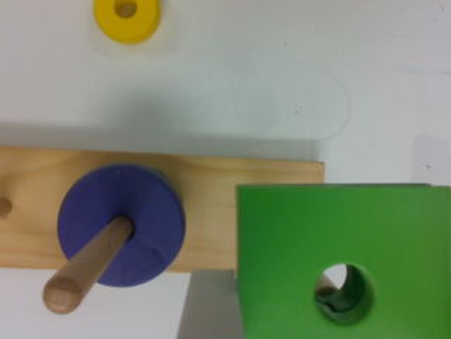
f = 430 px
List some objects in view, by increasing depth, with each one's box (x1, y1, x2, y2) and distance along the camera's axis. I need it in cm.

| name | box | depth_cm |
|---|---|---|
| blue round disc | [58, 164, 185, 287] | 26.6 |
| yellow ring | [94, 0, 161, 44] | 30.9 |
| wooden peg board | [0, 147, 324, 271] | 31.3 |

